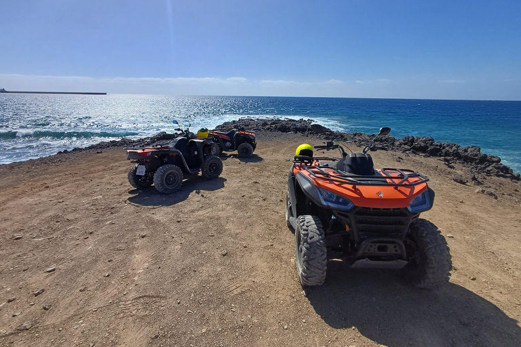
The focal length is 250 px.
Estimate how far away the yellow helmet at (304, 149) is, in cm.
480.5
